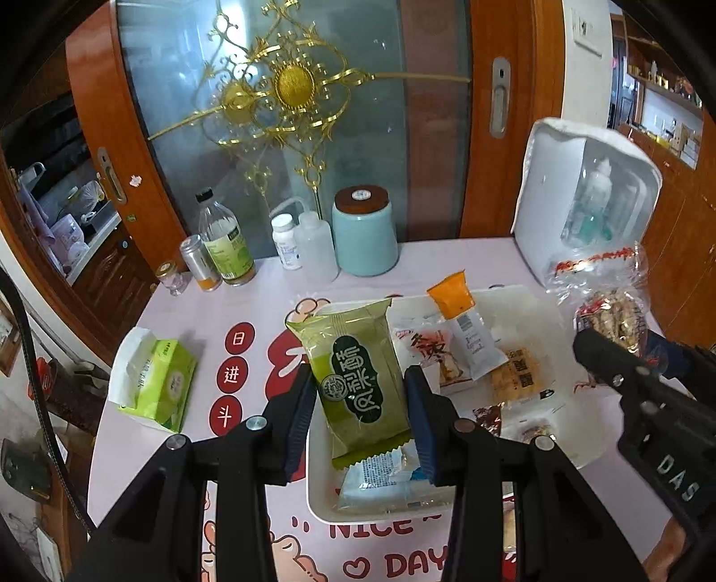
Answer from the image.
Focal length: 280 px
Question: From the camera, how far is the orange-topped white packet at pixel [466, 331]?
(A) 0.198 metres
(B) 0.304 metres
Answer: B

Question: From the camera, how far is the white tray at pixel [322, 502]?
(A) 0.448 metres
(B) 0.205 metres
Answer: B

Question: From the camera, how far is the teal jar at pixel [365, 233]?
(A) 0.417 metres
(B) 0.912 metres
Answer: A

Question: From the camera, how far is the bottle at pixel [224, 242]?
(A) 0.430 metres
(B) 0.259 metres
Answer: A

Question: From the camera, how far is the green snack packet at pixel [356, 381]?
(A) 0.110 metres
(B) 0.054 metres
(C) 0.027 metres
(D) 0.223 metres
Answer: A

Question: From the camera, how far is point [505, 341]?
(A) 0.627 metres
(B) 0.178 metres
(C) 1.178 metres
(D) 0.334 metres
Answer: D

